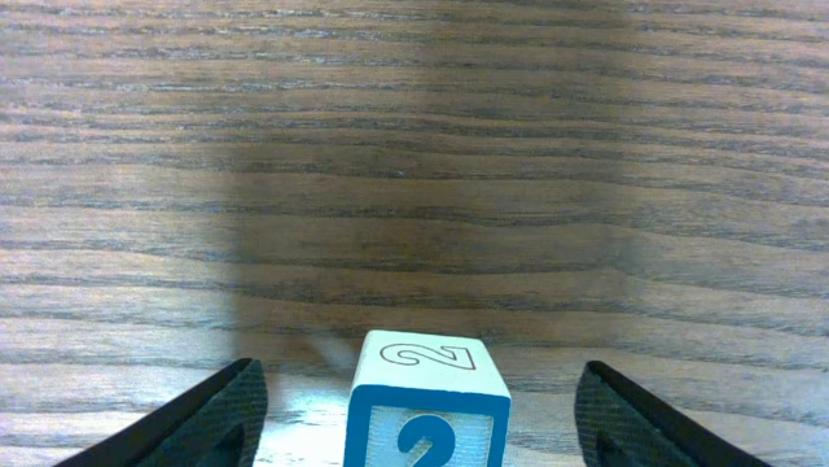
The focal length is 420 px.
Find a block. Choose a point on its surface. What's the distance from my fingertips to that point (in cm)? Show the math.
Where the fingertips would meet: pixel (413, 383), depth ≈ 9.5 cm
Block: pixel (430, 401), depth ≈ 7.5 cm
Forward = object depth − fingertip depth = 7.5 − 9.5 = -2.0 cm
Right of the fingertips ≈ 0.3 cm
Down from the fingertips ≈ -0.4 cm
Total distance = √(forward² + right² + down²) = √((-2.0)² + 0.3² + (-0.4)²) = 2.1 cm
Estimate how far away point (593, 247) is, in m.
0.106
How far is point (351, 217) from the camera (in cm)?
10.2
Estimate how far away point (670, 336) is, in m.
0.109
